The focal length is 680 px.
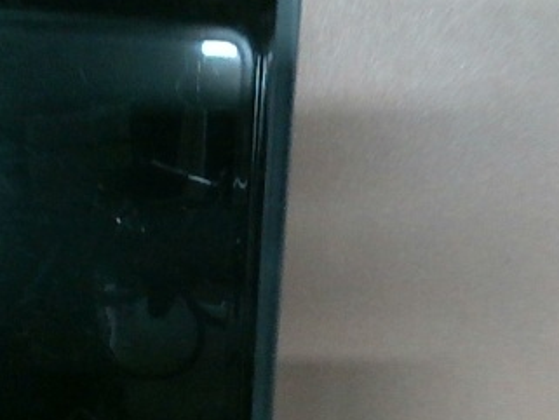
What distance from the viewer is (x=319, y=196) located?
206 mm

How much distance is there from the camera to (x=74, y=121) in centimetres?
19.7

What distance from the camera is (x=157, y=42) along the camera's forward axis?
0.193 metres

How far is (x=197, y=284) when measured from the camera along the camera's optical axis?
20.5cm

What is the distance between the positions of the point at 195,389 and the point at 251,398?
3.9cm

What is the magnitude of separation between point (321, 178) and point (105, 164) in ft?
0.211

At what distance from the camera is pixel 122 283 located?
0.205m

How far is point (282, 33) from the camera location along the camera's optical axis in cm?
15.9

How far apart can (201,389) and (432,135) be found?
10.6cm

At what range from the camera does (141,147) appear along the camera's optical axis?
0.198 metres

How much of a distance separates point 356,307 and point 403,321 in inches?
0.61

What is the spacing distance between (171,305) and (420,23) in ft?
0.366

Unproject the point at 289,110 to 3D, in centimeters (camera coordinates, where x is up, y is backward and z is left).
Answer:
(2.3, -15.8, -0.2)

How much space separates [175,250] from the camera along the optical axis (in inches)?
7.99

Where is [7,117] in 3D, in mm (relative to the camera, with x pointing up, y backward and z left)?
(27, -196, 79)

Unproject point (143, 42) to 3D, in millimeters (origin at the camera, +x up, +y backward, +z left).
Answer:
(47, -193, 39)

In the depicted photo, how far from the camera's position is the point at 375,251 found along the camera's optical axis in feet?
0.685

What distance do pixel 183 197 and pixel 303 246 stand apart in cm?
4.0

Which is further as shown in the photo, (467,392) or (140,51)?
(467,392)
